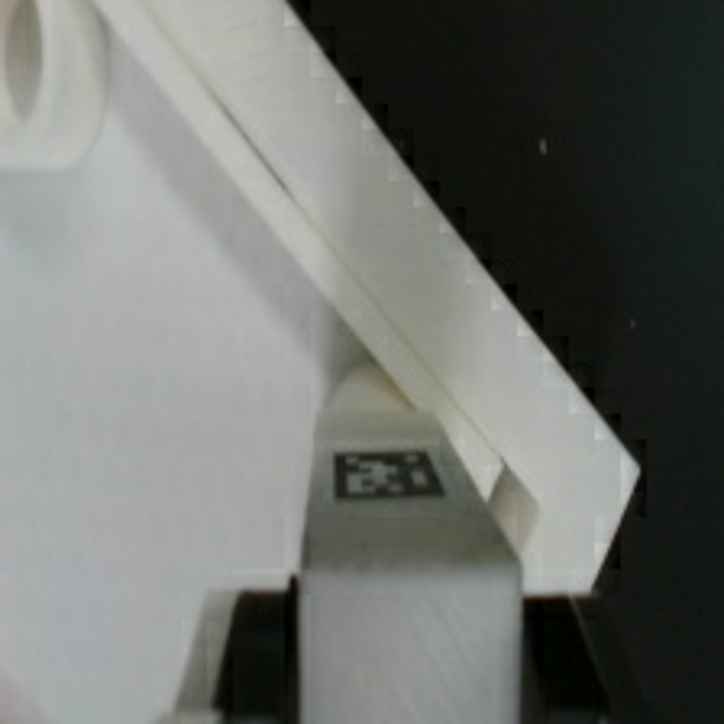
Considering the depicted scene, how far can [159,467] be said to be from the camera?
16.2cm

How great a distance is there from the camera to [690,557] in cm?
17.4

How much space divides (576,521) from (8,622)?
0.583 ft

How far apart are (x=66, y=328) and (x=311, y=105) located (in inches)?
3.50

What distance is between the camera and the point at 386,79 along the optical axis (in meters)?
0.154

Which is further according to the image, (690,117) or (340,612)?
(690,117)

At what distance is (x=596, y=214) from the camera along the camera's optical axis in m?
0.161

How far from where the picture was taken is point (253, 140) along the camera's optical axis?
128mm

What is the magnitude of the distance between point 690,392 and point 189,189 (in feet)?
0.536

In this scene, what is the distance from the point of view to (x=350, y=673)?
6.4cm

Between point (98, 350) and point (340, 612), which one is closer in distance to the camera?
point (340, 612)

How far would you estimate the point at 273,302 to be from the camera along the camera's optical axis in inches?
6.19

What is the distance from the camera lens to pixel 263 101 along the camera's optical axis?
0.126 m

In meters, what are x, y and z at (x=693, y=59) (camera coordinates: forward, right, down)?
(0.157, 0.100, -0.051)

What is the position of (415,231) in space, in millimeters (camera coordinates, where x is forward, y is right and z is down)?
(131, 12, -18)

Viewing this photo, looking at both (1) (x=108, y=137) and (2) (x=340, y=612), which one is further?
(1) (x=108, y=137)

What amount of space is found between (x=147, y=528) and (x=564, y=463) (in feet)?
0.417

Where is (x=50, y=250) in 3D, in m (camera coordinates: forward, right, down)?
(0.154, -0.095, -0.018)

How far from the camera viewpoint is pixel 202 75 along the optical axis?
0.126m

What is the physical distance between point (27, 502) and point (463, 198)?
14.7 centimetres
